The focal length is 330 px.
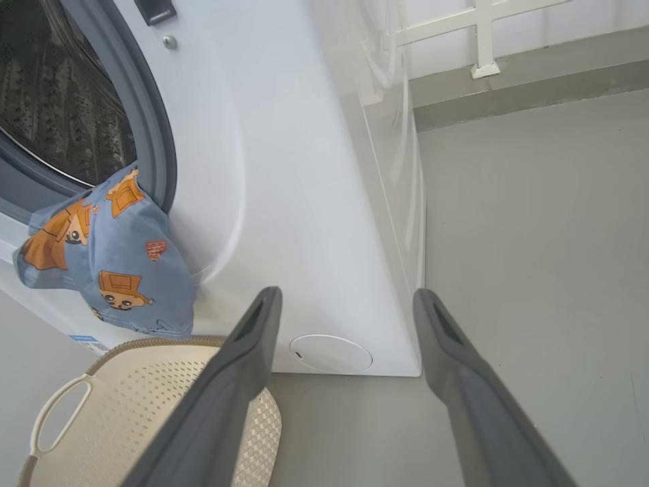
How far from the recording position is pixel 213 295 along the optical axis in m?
0.364

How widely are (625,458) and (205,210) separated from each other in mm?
468

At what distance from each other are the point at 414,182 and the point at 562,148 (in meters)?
0.404

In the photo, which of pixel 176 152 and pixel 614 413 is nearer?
pixel 176 152

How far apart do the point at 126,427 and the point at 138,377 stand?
2.97 inches

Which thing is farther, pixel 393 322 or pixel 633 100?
pixel 633 100

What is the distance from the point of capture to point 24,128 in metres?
0.460

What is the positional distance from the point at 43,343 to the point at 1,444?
8.71 inches

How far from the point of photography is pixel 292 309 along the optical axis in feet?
1.153

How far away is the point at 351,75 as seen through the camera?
0.683 ft

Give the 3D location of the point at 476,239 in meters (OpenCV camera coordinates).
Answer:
(0.264, -0.006, 0.560)

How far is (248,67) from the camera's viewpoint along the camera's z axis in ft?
0.600

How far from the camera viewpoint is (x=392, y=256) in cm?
28.9

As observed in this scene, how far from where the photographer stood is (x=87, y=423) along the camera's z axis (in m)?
0.452

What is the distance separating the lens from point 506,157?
68.1 centimetres

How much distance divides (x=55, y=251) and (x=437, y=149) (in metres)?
0.758

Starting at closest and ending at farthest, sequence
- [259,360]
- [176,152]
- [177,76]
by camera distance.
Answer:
[259,360], [177,76], [176,152]

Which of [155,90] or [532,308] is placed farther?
[532,308]

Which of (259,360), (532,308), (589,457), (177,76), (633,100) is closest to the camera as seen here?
(259,360)

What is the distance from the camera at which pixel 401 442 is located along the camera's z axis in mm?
386

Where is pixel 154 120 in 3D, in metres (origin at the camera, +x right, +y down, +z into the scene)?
(-0.124, -0.090, 0.243)

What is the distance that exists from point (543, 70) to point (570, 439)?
0.786 m

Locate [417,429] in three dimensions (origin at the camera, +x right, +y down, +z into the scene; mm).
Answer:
(112, 223, 390)
